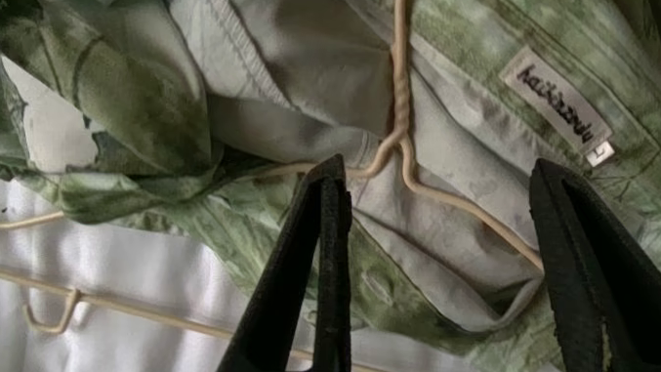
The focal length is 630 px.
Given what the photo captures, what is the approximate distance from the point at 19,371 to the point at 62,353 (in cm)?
2.6

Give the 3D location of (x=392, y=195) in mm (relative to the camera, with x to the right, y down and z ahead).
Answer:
(26, 4, 259)

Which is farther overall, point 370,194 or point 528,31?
point 370,194

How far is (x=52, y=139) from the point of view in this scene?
23.7cm

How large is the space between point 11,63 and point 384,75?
0.432 feet

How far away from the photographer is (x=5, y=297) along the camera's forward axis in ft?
1.08

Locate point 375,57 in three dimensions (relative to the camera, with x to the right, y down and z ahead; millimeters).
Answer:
(17, -48, 235)

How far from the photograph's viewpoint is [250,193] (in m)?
0.27

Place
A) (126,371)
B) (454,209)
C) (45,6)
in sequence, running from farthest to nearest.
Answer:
1. (126,371)
2. (454,209)
3. (45,6)

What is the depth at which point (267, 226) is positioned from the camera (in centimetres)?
27.3

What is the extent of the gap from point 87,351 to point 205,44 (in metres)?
0.19

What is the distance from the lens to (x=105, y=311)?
0.33m

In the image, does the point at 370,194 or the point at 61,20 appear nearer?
the point at 61,20

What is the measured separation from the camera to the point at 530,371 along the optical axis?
300mm

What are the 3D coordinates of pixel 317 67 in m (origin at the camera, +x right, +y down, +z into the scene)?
(-0.004, -0.043, 0.233)

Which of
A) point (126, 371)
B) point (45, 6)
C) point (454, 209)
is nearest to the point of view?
point (45, 6)

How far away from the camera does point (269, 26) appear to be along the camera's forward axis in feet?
0.74

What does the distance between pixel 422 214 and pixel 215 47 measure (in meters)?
0.10

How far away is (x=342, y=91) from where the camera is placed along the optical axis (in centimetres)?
23.9

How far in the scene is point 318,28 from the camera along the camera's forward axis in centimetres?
23.0

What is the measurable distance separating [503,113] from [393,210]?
0.197ft

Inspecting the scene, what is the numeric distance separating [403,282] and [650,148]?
11.6 centimetres

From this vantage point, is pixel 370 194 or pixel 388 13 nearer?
pixel 388 13
